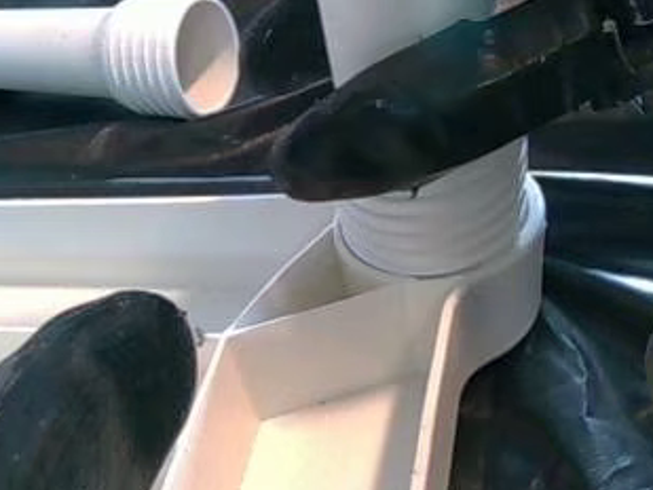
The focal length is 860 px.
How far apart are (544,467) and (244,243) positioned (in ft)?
0.324

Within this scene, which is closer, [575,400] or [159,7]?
[575,400]

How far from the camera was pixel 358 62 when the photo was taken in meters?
0.197

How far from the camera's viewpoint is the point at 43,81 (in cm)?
35.9

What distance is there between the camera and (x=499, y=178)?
20.0cm

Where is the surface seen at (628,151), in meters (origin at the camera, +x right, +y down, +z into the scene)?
(0.097, -0.030, 0.274)

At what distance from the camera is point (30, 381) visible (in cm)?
7.6

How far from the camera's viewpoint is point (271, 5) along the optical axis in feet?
1.284

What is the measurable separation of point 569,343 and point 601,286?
0.022m

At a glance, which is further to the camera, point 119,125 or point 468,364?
point 119,125

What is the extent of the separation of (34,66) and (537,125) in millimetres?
250

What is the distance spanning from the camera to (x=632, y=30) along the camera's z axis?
16.8cm

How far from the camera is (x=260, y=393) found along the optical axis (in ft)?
0.690

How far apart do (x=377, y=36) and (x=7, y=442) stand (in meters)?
0.141

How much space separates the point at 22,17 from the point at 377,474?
0.863ft

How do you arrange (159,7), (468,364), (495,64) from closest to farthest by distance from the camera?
(495,64) < (468,364) < (159,7)

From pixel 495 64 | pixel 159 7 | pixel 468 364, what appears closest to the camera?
pixel 495 64

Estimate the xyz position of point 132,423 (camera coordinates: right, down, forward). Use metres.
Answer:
(-0.019, 0.017, 0.085)

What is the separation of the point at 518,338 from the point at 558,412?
0.076ft

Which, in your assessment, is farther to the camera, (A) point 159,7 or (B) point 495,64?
(A) point 159,7

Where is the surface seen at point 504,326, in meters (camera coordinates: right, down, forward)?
(0.045, 0.021, 0.219)

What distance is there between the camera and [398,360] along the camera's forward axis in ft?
0.696

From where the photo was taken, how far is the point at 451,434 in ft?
0.645
